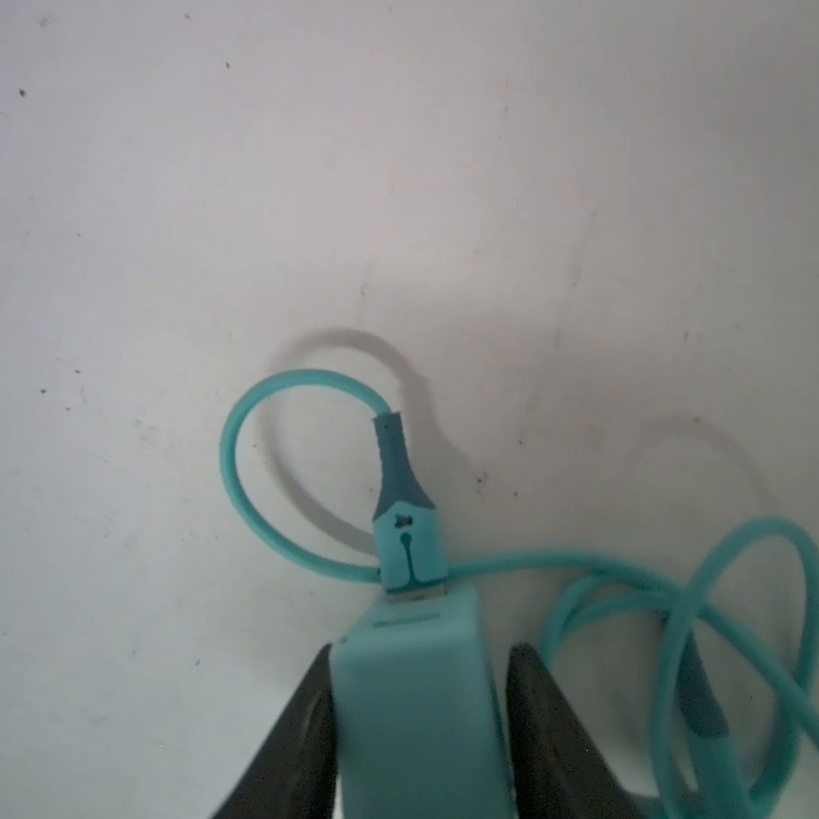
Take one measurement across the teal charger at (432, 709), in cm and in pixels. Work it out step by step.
Physical size ≈ 2.7 cm
Opposite edges: (337, 722), (497, 701)
Size in the image = √((497 − 337)² + (722 − 701)²) = 161 px
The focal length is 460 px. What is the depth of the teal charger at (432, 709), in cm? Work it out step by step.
Distance = focal length × physical size / size in the image = 460 × 2.7 / 161 = 7.7 cm
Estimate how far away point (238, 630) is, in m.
0.12
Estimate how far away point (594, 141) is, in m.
0.13
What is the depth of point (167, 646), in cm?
11.6
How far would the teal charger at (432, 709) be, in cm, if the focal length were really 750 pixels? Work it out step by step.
Distance = focal length × physical size / size in the image = 750 × 2.7 / 161 = 12.6 cm
